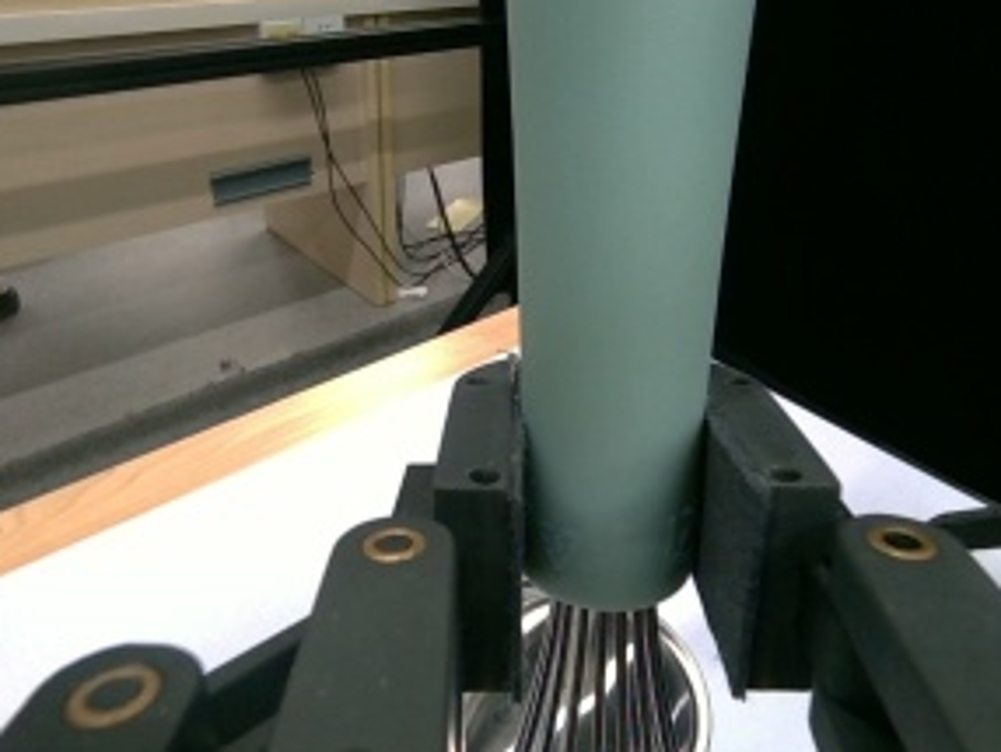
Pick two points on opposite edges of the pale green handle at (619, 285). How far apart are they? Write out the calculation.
Real span ≈ 2.2 cm
Edge pixels: (519, 285), (715, 285)
Apparent span = 715 − 519 = 196 px
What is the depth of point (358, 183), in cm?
165.6
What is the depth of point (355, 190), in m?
1.666
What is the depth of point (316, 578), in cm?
43.0
